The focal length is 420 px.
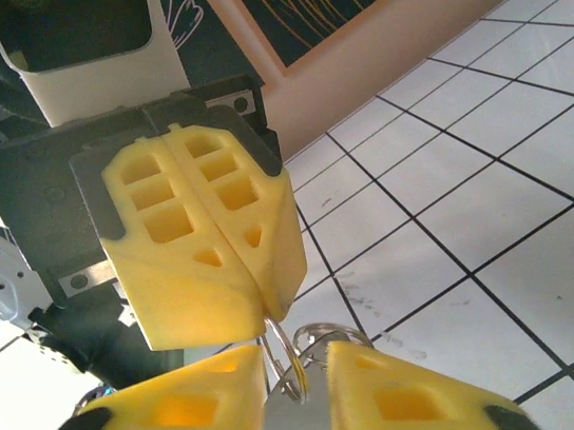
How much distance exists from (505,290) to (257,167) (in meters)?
0.267

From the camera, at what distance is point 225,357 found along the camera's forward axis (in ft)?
0.269

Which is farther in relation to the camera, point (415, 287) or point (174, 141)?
point (415, 287)

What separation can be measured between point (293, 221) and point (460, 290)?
26.4cm

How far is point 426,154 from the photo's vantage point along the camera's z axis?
1.587ft

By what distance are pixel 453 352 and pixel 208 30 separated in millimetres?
561

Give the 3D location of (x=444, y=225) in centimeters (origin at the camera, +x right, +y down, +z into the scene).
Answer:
(14.8, 0.9, 39.0)

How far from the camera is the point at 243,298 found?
90 millimetres

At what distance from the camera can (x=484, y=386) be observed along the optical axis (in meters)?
0.269

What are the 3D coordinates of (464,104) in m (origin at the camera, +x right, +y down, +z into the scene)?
(0.219, -0.136, 0.509)

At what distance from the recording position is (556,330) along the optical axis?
0.268 metres

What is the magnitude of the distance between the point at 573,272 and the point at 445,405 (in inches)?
11.19

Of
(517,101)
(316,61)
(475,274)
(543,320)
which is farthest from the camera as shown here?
(316,61)

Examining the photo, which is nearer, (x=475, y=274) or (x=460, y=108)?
(x=475, y=274)

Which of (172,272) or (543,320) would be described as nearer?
(172,272)

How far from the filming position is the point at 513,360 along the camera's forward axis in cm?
27.0

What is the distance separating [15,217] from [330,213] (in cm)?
40.8

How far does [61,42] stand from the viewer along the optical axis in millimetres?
118

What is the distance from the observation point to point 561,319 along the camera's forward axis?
0.887 feet

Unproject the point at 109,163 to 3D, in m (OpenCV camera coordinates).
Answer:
(-0.049, -0.014, 0.115)

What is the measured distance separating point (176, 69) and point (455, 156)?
0.375 m

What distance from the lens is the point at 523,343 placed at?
0.274m

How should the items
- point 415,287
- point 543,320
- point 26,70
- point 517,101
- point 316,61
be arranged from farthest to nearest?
1. point 316,61
2. point 517,101
3. point 415,287
4. point 543,320
5. point 26,70
